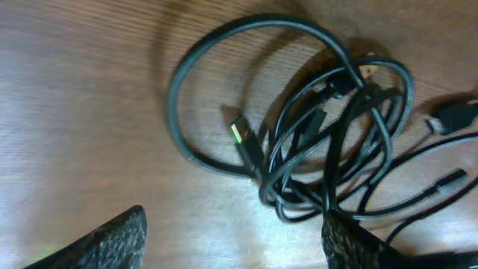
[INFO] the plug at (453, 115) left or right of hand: Right
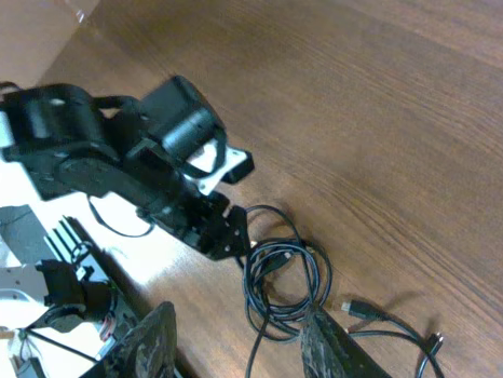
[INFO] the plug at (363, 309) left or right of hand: Right
